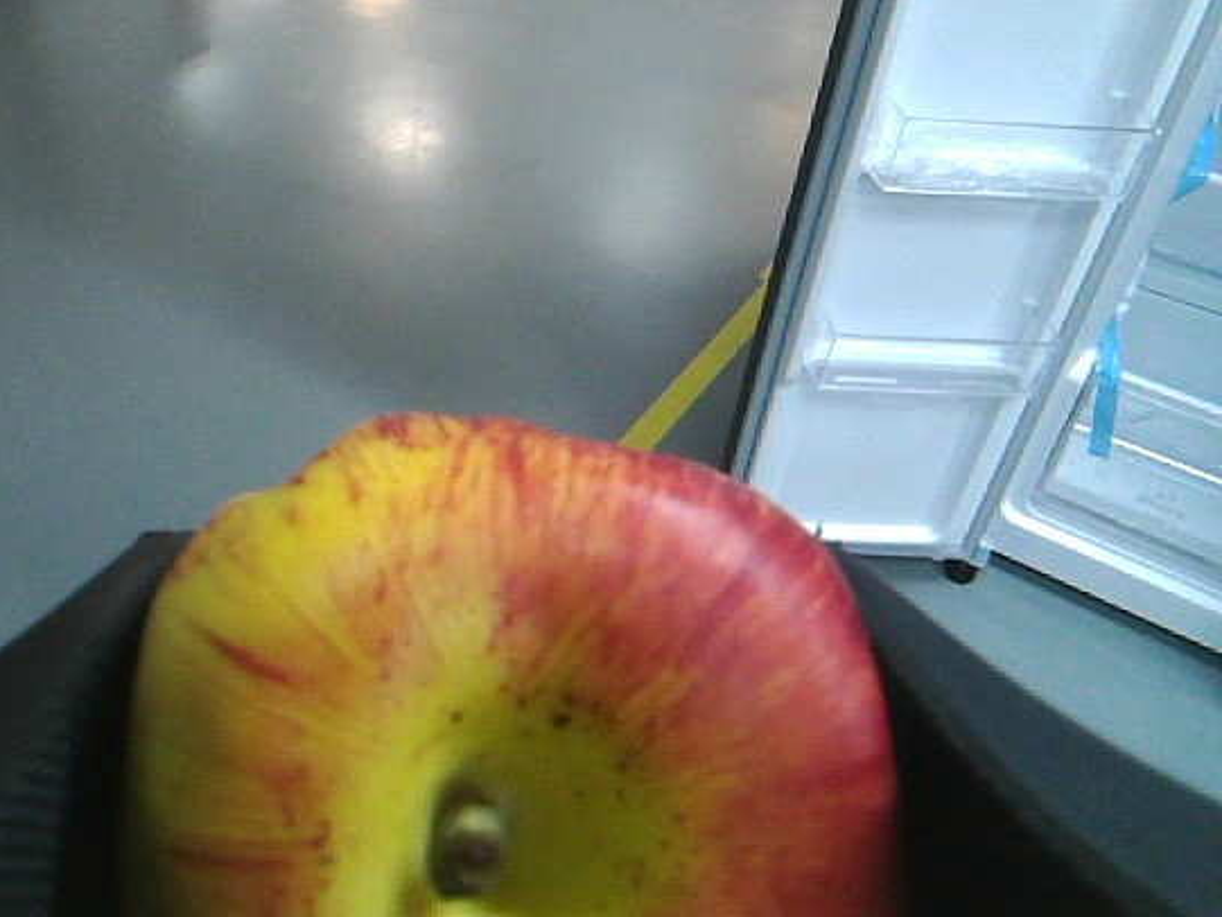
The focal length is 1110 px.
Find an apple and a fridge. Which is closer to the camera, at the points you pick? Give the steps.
Apple: at (491, 667), depth ~ 8.6 cm
Fridge: at (983, 380), depth ~ 137.3 cm
Comparison: 8.6 < 137.3
Closer: apple
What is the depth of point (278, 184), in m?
2.458
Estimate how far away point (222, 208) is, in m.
2.355
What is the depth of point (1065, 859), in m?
0.067
